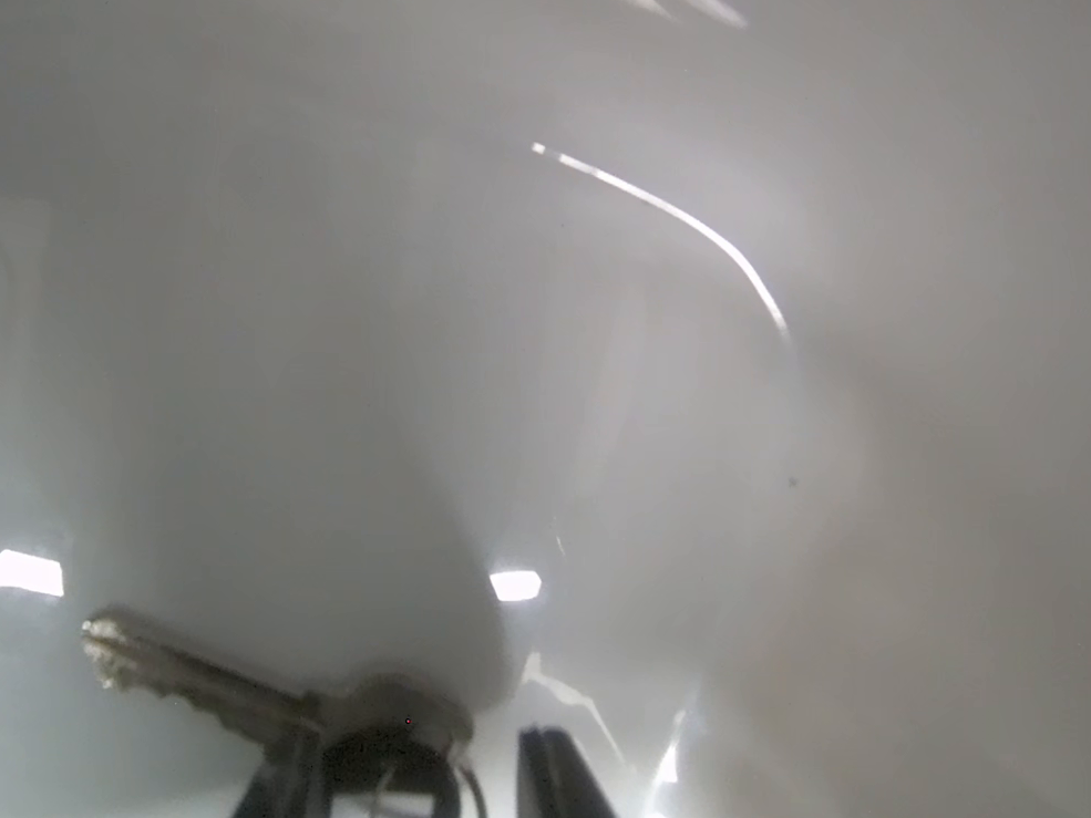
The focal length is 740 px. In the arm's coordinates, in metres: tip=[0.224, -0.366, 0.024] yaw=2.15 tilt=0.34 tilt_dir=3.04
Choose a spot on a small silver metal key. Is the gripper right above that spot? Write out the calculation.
Small silver metal key: at (139, 655)
Where the gripper would land: (436, 737)
Gap right in the picture ≈ -0.038 m
Gap up in the picture ≈ 0.014 m
Picture right, in the arm's axes = (cos(yaw), sin(yaw)) = (cos(2.15), sin(2.15)) = (-0.547, 0.837)
Picture up, in the arm's axes = (-sin(yaw), cos(yaw)) = (-0.837, -0.547)
Move = gap right × picture right + gap up × picture up = -0.038 × (-0.547, 0.837) + 0.014 × (-0.837, -0.547) = (0.009, -0.039) m
Goal = tip + move = (0.224, -0.366) + (0.009, -0.039) = (0.233, -0.405) m
Distance to move = √(0.009² + (-0.039)²) = 0.040 m
Lined up (within 0.02 m)? 0.040 ≥ 0.02, so no
